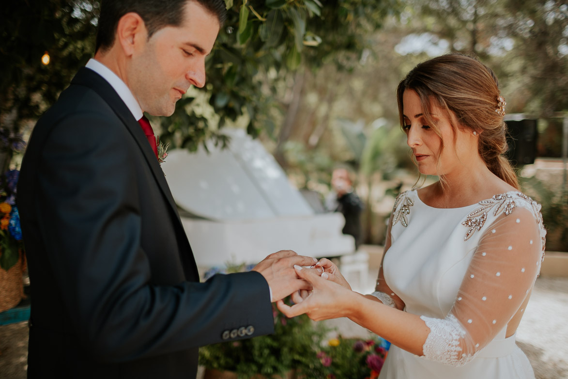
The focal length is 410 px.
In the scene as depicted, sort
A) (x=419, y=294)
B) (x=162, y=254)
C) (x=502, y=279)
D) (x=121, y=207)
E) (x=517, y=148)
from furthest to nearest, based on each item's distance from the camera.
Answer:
1. (x=517, y=148)
2. (x=419, y=294)
3. (x=502, y=279)
4. (x=162, y=254)
5. (x=121, y=207)

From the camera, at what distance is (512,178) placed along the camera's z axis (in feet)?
6.30

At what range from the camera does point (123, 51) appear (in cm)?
123

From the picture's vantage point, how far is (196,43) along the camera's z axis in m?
1.28

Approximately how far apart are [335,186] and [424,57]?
3624 mm

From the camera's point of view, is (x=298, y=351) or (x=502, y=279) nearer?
(x=502, y=279)

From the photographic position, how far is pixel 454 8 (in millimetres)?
7676

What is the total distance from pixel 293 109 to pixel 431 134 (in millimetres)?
10910

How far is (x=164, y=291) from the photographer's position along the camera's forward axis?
1.06 metres

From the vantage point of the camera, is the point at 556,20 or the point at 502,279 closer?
the point at 502,279

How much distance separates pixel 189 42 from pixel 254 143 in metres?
5.41

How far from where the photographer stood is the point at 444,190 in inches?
77.9

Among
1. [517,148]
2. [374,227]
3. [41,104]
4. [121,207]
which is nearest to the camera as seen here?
[121,207]

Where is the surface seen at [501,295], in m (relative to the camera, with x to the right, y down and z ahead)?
(0.77, 0.37, 1.46)

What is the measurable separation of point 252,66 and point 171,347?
220 cm

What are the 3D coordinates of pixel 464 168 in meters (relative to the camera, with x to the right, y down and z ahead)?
(0.81, -0.09, 1.85)

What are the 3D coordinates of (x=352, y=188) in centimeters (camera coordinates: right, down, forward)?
(141, -3, 858)

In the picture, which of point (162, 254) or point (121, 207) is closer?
point (121, 207)

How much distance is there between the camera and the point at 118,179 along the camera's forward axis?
1.03 m

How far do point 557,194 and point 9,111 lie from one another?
7.65m

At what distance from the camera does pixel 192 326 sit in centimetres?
106

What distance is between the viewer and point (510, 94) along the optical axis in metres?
7.08

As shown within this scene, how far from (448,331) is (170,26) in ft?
4.47
